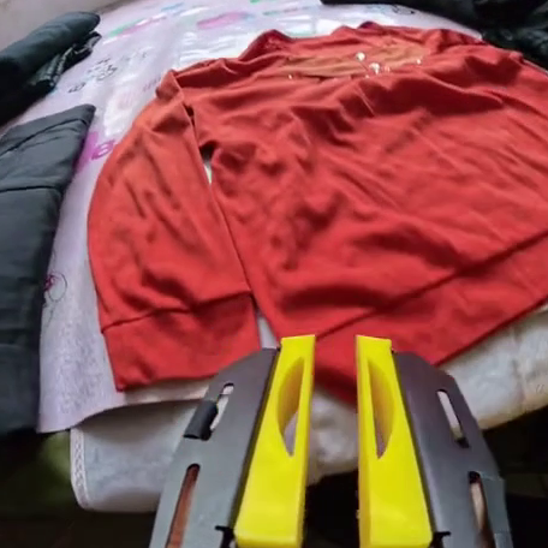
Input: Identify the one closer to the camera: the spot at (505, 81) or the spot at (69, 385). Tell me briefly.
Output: The spot at (69, 385), I think.
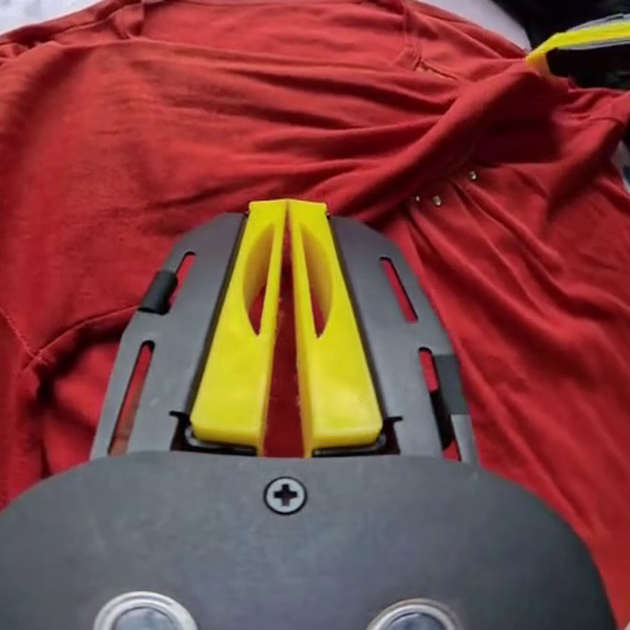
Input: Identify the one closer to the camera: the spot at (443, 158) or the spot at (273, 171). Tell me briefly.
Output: The spot at (273, 171), I think.
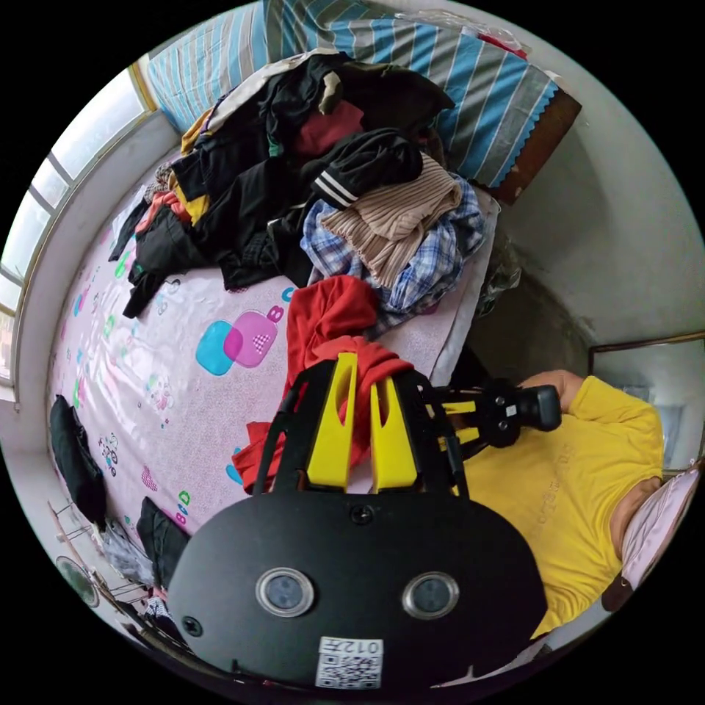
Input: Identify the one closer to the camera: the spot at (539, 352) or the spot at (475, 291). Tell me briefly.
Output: The spot at (475, 291), I think.
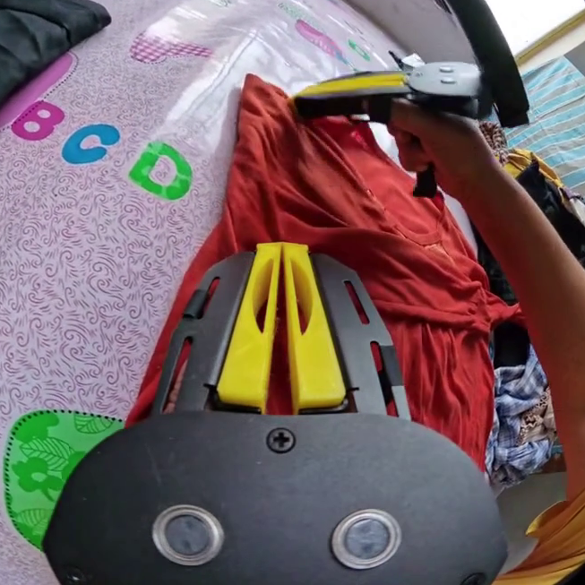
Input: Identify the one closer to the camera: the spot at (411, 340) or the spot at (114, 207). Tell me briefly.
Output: The spot at (114, 207), I think.
